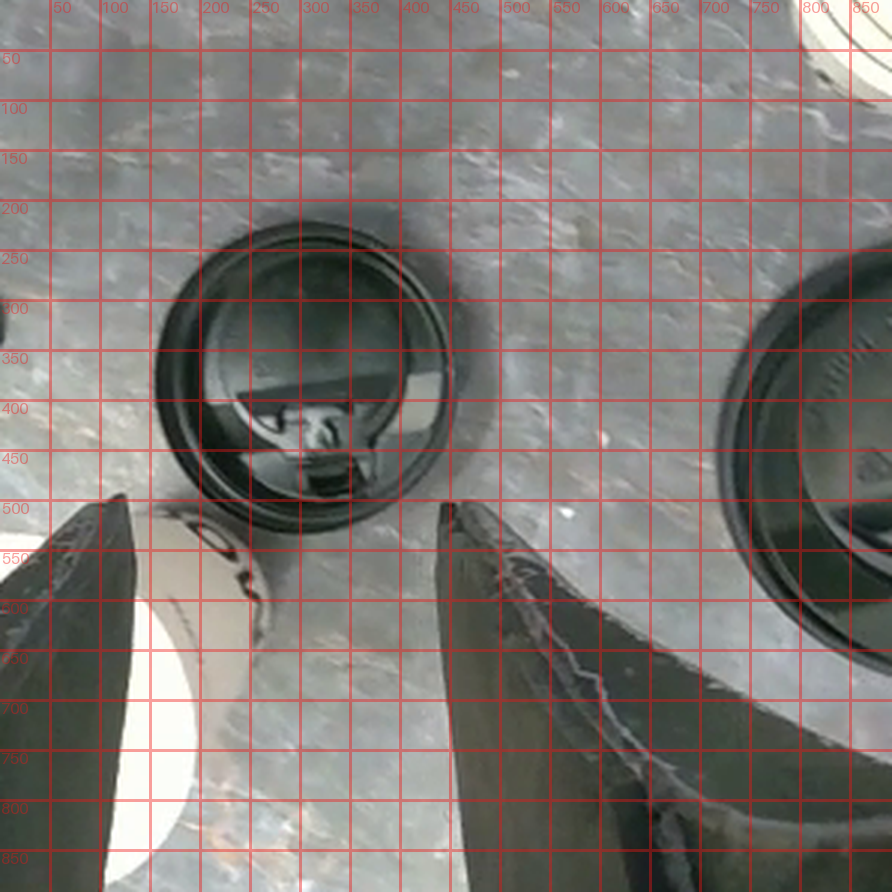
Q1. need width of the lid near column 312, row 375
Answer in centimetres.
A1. 9.3 cm

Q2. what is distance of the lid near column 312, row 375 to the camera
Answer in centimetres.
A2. 39.7 cm

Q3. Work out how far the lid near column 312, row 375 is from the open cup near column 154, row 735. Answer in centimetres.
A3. 13.4 cm

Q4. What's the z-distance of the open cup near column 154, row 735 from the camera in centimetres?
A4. 30.0 cm

